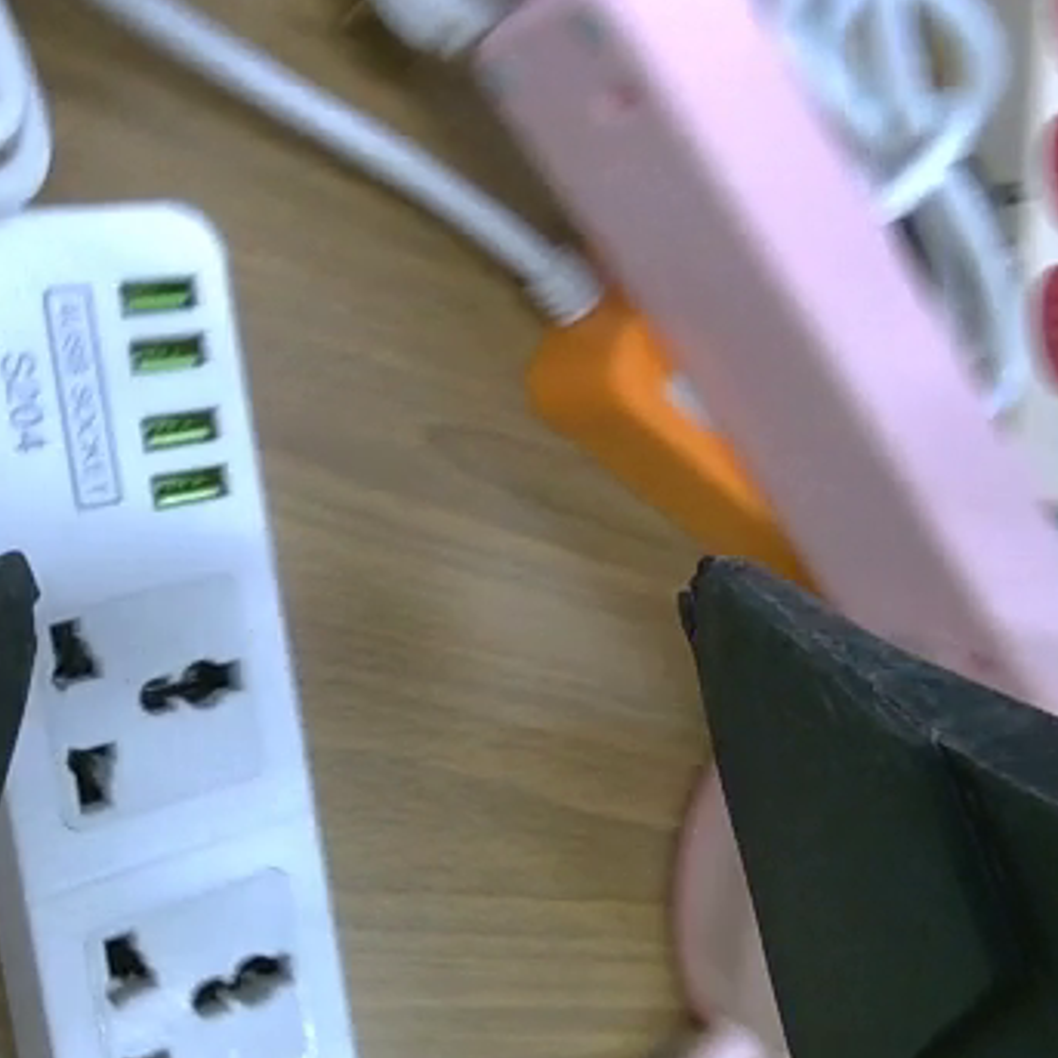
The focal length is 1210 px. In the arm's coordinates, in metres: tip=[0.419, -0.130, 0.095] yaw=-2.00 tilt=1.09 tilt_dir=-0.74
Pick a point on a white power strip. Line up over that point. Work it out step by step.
White power strip: pixel (69, 331)
Going straight down, the gripper lands at: (206, 584)
Error right in the image: about -0.023 m
Error up in the image: about 0.039 m
Image right, in the arm's axes = (cos(yaw), sin(yaw)) = (cos(-2.00), sin(-2.00)) = (-0.416, -0.909)
Image up, in the arm's axes = (-sin(yaw), cos(yaw)) = (0.909, -0.416)
Move = error right * image right + error up * image up = -0.023 * (-0.416, -0.909) + 0.039 * (0.909, -0.416) = (0.045, 0.005) m
Target = tip + move = (0.419, -0.130) + (0.045, 0.005) = (0.464, -0.125) m
Distance to move = sqrt(0.045^2 + 0.005^2) = 0.045 m
Lined up already (within 0.02 m)? 0.045 >= 0.02, so no
